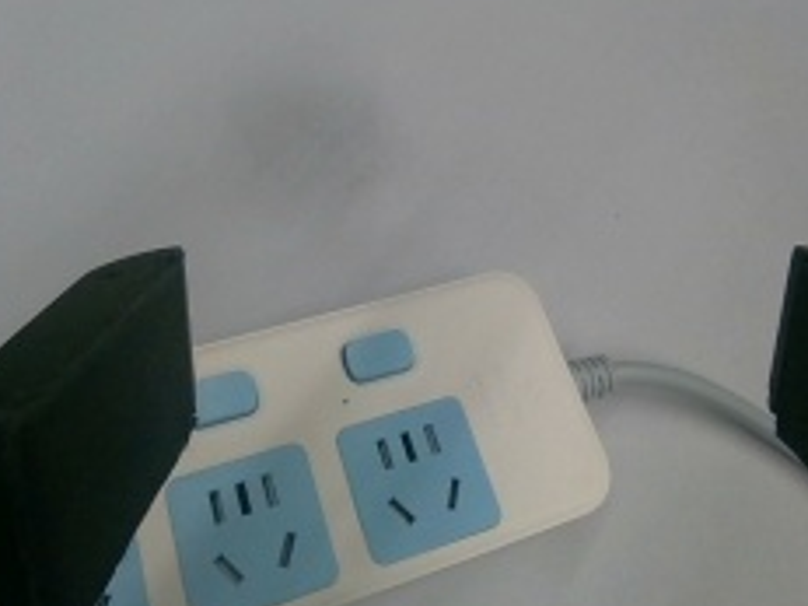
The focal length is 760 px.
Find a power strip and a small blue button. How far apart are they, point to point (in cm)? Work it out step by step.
Power strip: pixel (393, 450), depth ≈ 19.0 cm
Small blue button: pixel (379, 352), depth ≈ 20.0 cm
Difference across the image ≈ 2.4 cm
Depth difference = 20.0 - 19.0 = 1.0 cm
Total distance = sqrt(difference across the image^2 + depth difference^2) = sqrt(2.4^2 + 1.0^2) = 2.6 cm
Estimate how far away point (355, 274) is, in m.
0.243
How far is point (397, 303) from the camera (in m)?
0.209
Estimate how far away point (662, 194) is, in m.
0.276
